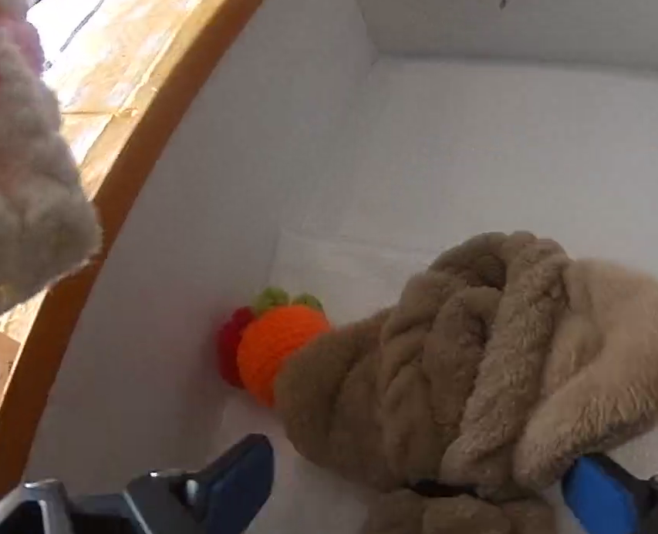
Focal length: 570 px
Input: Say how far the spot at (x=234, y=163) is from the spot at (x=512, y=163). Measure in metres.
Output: Roughly 0.122 m.
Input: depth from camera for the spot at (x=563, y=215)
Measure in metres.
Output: Roughly 0.227 m.
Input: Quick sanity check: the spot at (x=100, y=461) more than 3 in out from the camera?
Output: Yep.
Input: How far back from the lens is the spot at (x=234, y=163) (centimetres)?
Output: Roughly 22.3 cm.
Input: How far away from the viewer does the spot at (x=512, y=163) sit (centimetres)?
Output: Roughly 24.9 cm.
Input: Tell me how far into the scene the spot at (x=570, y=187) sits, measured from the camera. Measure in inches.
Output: Roughly 9.1 in.
